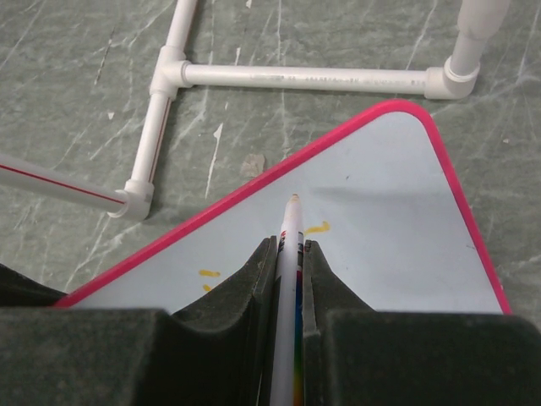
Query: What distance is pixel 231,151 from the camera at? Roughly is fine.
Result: 47 centimeters
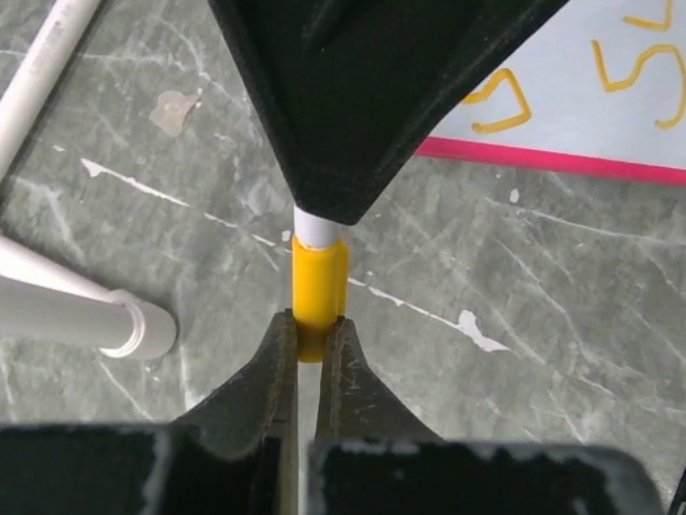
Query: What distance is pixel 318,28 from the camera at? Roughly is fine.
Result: 8 centimeters
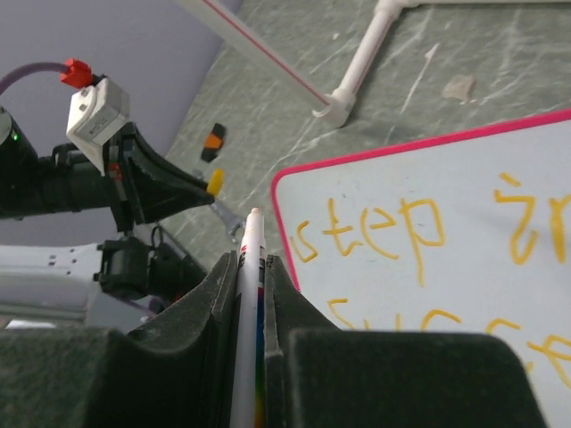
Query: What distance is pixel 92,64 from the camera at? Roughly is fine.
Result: 72 centimeters
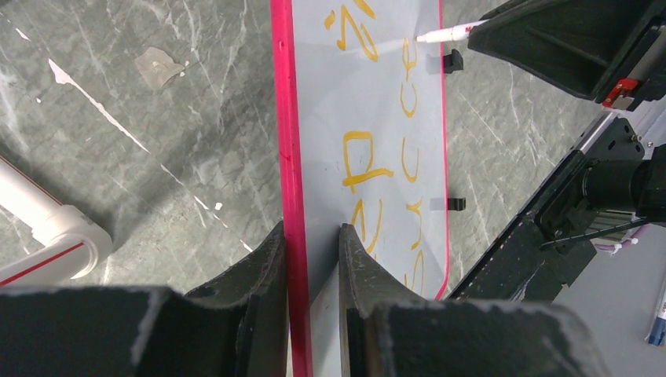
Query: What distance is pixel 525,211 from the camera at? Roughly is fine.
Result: 42 centimeters
